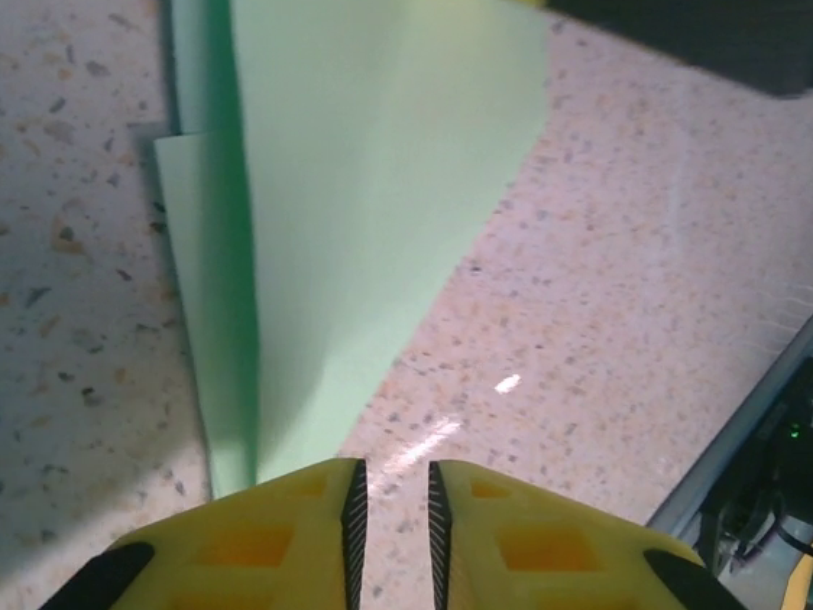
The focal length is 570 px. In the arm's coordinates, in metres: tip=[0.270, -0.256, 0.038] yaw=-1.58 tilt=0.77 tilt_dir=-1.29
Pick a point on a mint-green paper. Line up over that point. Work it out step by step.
Mint-green paper: pixel (392, 77)
Going straight down, the gripper lands at: (296, 416)
Offset right in the picture ~ 0.025 m
Offset up in the picture ~ 0.067 m
Picture right, in the arm's axes = (cos(yaw), sin(yaw)) = (cos(-1.58), sin(-1.58)) = (-0.009, -1.000)
Picture up, in the arm's axes = (-sin(yaw), cos(yaw)) = (1.000, -0.009)
Move = offset right * picture right + offset up * picture up = 0.025 * (-0.009, -1.000) + 0.067 * (1.000, -0.009) = (0.067, -0.026) m
New position = tip + move = (0.270, -0.256) + (0.067, -0.026) = (0.337, -0.282) m
Length of the move = sqrt(0.067**2 + (-0.026)**2) = 0.072 m
Lined up before moving (within 0.02 m)? 0.072 >= 0.02, so no
